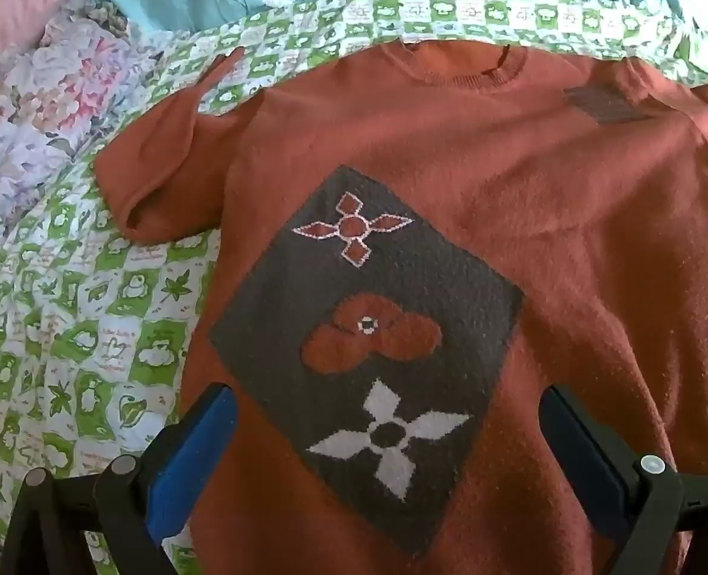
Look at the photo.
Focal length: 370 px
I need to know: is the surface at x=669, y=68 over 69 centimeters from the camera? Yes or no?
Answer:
no
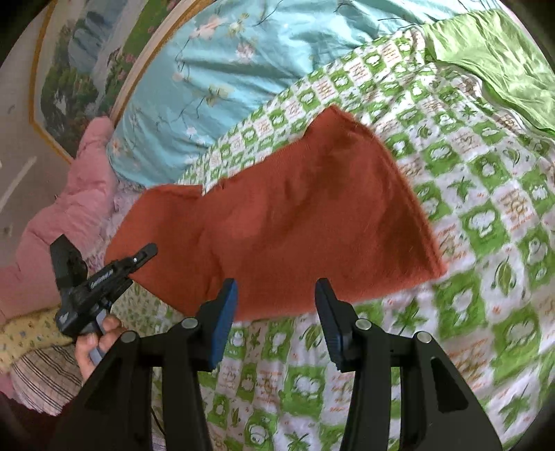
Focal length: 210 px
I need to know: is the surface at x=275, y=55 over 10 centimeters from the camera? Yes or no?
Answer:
yes
